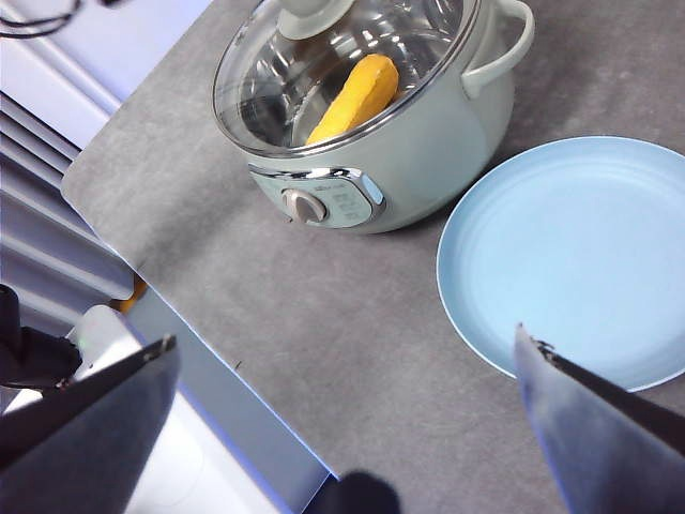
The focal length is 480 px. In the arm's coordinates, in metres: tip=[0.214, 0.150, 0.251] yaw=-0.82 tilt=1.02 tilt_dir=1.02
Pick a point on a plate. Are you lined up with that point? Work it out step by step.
Plate: pixel (578, 258)
Spot straight below the gripper: (490, 485)
Gap right in the image ≈ 0.089 m
Gap up in the image ≈ 0.145 m
Image right, in the arm's axes = (cos(yaw), sin(yaw)) = (cos(-0.82), sin(-0.82)) = (0.682, -0.731)
Image up, in the arm's axes = (-sin(yaw), cos(yaw)) = (0.731, 0.682)
Move = gap right × image right + gap up × image up = 0.089 × (0.682, -0.731) + 0.145 × (0.731, 0.682) = (0.167, 0.034) m
Target = tip + move = (0.214, 0.150) + (0.167, 0.034) = (0.381, 0.184) m
Length of the move = √(0.167² + 0.034²) = 0.170 m
Lined up (within 0.02 m)? 0.170 ≥ 0.02, so no
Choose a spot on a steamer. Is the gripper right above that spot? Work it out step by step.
Steamer: pixel (407, 150)
Spot straight below the gripper: (490, 485)
Gap right in the image ≈ -0.009 m
Gap up in the image ≈ 0.206 m
Image right, in the arm's axes = (cos(yaw), sin(yaw)) = (cos(-0.82), sin(-0.82)) = (0.682, -0.731)
Image up, in the arm's axes = (-sin(yaw), cos(yaw)) = (0.731, 0.682)
Move = gap right × image right + gap up × image up = -0.009 × (0.682, -0.731) + 0.206 × (0.731, 0.682) = (0.144, 0.147) m
Target = tip + move = (0.214, 0.150) + (0.144, 0.147) = (0.358, 0.297) m
Length of the move = √(0.144² + 0.147²) = 0.206 m
Lined up (within 0.02 m)? 0.206 ≥ 0.02, so no
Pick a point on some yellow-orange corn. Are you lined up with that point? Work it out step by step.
Yellow-orange corn: pixel (359, 95)
Spot straight below the gripper: (490, 485)
Gap right in the image ≈ -0.052 m
Gap up in the image ≈ 0.302 m
Image right, in the arm's axes = (cos(yaw), sin(yaw)) = (cos(-0.82), sin(-0.82)) = (0.682, -0.731)
Image up, in the arm's axes = (-sin(yaw), cos(yaw)) = (0.731, 0.682)
Move = gap right × image right + gap up × image up = -0.052 × (0.682, -0.731) + 0.302 × (0.731, 0.682) = (0.185, 0.244) m
Target = tip + move = (0.214, 0.150) + (0.185, 0.244) = (0.399, 0.394) m
Length of the move = √(0.185² + 0.244²) = 0.306 m
Lined up (within 0.02 m)? 0.306 ≥ 0.02, so no
